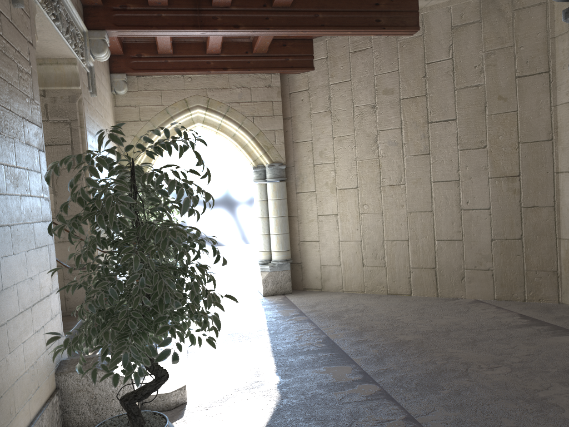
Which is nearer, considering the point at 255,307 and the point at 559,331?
the point at 559,331

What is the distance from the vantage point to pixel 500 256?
540 cm

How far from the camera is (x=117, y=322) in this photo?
1.91 metres

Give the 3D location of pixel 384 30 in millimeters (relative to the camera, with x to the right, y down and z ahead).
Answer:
(1029, -2120, 5078)

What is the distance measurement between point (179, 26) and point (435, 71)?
288cm

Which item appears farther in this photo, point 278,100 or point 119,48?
point 278,100

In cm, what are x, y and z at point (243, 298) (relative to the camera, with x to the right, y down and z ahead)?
(-55, 83, 659)

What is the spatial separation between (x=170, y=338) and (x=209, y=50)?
4.94m

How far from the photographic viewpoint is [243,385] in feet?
11.2

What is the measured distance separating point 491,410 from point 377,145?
12.8ft

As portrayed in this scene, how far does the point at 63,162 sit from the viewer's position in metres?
2.04

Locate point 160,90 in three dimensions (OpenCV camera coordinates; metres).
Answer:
(-1.56, -1.84, 6.22)

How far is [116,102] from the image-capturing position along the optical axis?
613 centimetres

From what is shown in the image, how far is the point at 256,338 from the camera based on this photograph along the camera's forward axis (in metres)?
4.57

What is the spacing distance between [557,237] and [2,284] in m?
5.01

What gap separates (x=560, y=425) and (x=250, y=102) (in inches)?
201

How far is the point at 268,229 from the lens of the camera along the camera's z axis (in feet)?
22.0

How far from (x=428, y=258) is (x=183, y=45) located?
398 centimetres

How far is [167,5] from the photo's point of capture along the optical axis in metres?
4.61

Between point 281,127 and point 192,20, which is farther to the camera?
point 281,127

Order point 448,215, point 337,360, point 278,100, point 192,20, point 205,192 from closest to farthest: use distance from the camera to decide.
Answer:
point 205,192 → point 337,360 → point 192,20 → point 448,215 → point 278,100

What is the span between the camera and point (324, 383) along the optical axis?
11.0 feet

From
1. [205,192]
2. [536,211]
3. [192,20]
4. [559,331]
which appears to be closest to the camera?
[205,192]
